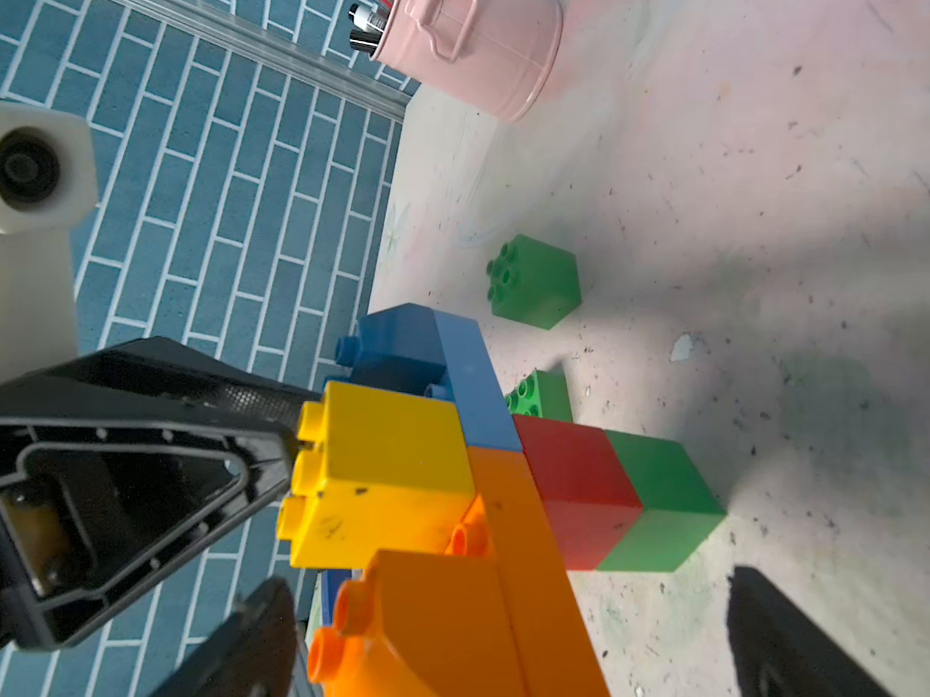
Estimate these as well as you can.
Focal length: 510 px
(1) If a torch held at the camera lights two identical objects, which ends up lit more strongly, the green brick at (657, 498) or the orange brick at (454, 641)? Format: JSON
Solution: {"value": "the orange brick"}
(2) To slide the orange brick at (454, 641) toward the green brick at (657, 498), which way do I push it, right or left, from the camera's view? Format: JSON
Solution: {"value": "right"}
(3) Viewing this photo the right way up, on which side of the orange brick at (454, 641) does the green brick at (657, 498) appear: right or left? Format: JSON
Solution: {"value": "right"}
